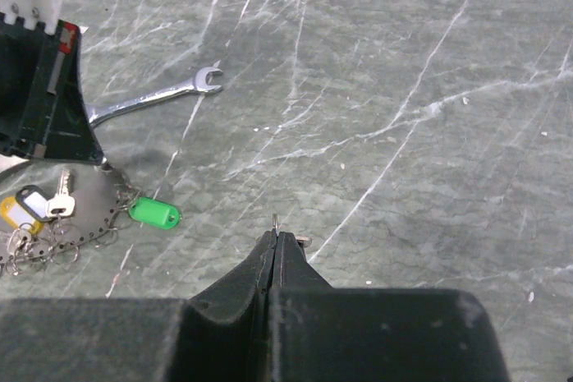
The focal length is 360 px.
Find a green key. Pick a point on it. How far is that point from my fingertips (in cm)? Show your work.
Where the fingertips would meet: at (279, 240), depth ≈ 14.9 cm
Green key: at (158, 214), depth ≈ 32.1 cm
Ahead = object depth - fingertip depth = 32.1 - 14.9 = 17.2 cm
Right of the fingertips ≈ -11.7 cm
Down from the fingertips ≈ -0.2 cm
Total distance = sqrt(ahead^2 + right^2 + down^2) = sqrt(17.2^2 + (-11.7)^2 + (-0.2)^2) = 20.8 cm
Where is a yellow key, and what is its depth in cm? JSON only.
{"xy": [15, 215], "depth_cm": 33.5}
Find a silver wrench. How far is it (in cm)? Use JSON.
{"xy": [194, 85], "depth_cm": 37.1}
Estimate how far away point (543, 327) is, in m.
0.275
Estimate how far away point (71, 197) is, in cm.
34.4
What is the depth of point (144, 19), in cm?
41.7
